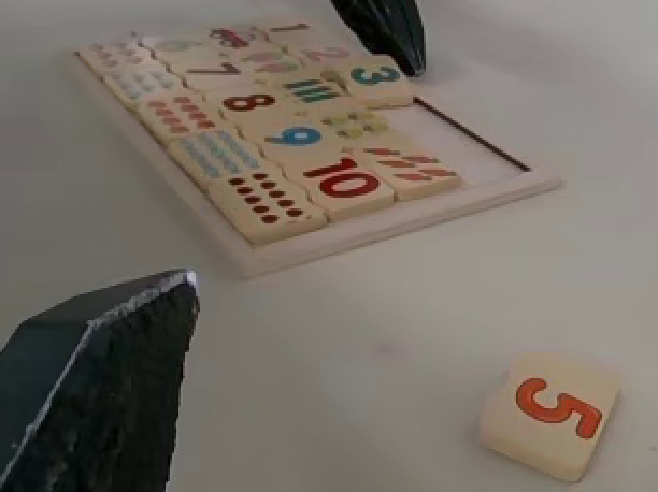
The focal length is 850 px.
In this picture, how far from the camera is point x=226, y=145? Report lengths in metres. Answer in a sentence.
Along the camera's viewing axis, point x=226, y=145 is 0.31 m out.
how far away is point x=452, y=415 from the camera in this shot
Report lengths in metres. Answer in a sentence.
From the viewpoint of this photo, point x=452, y=415 is 0.20 m away.
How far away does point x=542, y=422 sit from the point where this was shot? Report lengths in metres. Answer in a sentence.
From the look of it, point x=542, y=422 is 0.20 m from the camera.
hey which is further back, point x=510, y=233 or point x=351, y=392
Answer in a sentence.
Of the two, point x=510, y=233 and point x=351, y=392, the farther is point x=510, y=233.
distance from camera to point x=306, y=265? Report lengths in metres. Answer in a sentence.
Measured from the camera, point x=306, y=265 is 0.26 m away.
